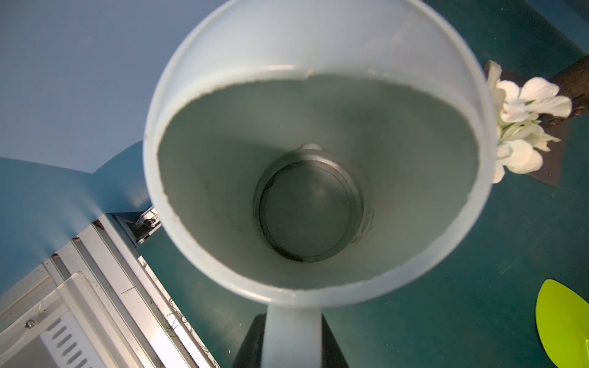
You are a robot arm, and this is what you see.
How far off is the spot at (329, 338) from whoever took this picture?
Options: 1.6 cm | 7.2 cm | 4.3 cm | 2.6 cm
7.2 cm
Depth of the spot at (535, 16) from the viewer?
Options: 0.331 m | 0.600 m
0.331 m
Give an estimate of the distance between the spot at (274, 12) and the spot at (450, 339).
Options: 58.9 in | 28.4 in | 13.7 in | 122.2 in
13.7 in
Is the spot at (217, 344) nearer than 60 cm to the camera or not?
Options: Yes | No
Yes
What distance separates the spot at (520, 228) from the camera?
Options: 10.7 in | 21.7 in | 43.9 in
10.7 in
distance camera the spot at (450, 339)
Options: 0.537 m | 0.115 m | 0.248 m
0.248 m
